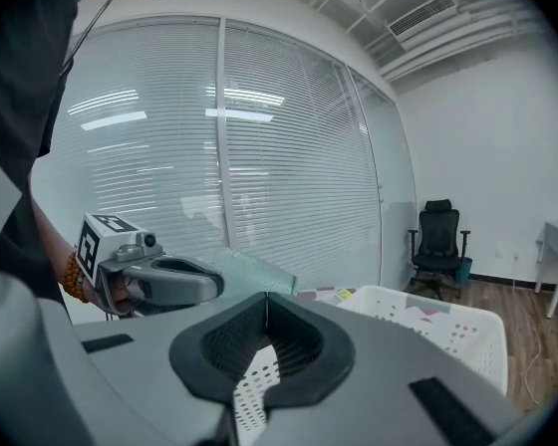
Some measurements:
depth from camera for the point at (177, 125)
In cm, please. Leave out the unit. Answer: 45.1
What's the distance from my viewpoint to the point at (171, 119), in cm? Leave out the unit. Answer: 43.7
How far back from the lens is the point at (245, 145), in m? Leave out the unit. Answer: 0.579
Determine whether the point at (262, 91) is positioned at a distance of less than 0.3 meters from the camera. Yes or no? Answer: no
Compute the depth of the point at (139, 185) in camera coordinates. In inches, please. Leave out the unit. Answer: 15.8
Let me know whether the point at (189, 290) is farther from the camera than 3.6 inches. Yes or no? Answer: yes
